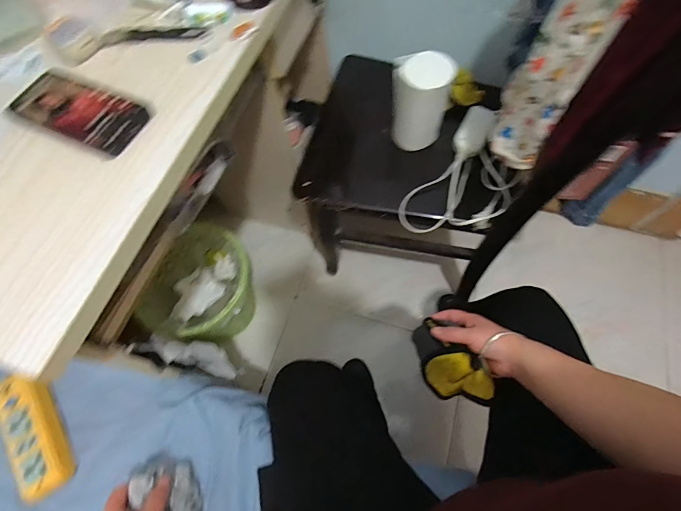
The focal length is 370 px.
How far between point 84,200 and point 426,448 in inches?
36.67

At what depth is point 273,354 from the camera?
1008 mm

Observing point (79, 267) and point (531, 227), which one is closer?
point (79, 267)

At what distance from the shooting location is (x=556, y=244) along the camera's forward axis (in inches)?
42.79

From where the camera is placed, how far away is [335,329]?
107.0 cm

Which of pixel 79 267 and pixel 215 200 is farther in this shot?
pixel 215 200

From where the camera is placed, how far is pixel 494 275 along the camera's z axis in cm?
110.0

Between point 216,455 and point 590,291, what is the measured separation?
3.696 ft

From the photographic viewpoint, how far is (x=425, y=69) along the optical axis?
0.622 m

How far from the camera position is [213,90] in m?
0.423

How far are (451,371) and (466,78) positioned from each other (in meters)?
0.620

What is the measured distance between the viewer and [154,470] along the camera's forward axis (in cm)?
45.6

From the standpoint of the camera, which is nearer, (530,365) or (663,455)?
(663,455)

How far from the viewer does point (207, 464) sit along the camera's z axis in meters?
0.508

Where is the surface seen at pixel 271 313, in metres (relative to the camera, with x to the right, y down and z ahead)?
(-0.201, 0.171, 1.072)

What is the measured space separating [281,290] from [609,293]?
1007 mm

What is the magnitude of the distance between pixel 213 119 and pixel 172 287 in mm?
619

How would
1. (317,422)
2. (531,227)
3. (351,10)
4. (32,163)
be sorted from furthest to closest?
1. (531,227)
2. (351,10)
3. (317,422)
4. (32,163)

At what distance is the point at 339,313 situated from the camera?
1.075 m

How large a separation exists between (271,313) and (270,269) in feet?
0.440

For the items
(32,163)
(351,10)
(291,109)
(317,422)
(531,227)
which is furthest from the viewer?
(531,227)

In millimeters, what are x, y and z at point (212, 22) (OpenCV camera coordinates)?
(-163, -295, 463)

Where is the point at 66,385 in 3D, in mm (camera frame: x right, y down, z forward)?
(-414, 196, 553)
